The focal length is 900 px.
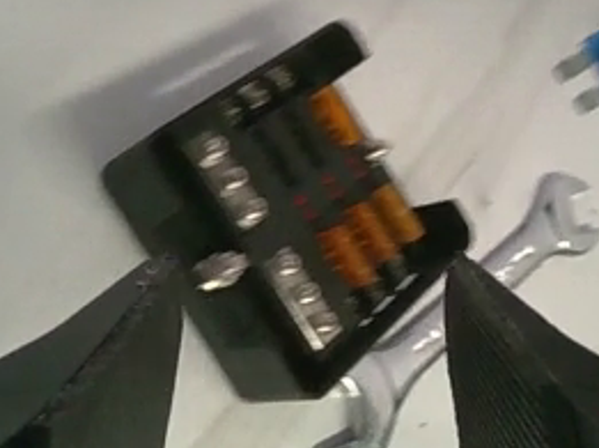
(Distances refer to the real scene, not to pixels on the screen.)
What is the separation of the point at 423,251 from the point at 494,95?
0.357 feet

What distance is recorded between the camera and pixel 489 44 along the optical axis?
368 millimetres

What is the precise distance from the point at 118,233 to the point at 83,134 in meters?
0.030

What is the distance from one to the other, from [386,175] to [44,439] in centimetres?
22.4

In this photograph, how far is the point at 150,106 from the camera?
27.1cm

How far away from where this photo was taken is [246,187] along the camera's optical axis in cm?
25.5

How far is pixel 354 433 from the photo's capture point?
0.952 ft

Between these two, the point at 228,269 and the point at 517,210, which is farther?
the point at 517,210

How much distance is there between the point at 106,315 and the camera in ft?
0.384

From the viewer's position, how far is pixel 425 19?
1.145 ft

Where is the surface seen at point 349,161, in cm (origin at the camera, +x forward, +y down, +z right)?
(27.9, -2.0, 1.6)

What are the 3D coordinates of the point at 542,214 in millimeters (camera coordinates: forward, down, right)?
(359, -4, 97)

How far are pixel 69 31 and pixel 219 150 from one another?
0.058 meters

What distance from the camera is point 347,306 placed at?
26.5 centimetres

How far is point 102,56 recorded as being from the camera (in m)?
0.266

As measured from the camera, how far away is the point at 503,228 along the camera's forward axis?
13.81 inches

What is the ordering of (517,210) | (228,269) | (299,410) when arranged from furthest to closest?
(517,210) → (299,410) → (228,269)

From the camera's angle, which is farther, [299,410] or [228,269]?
[299,410]

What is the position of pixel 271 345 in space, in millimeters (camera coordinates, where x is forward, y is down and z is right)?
(247, 33, -7)

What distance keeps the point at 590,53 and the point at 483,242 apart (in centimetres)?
17.5

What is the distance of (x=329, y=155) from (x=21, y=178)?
9.0cm

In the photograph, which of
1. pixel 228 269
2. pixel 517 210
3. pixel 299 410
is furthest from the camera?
pixel 517 210
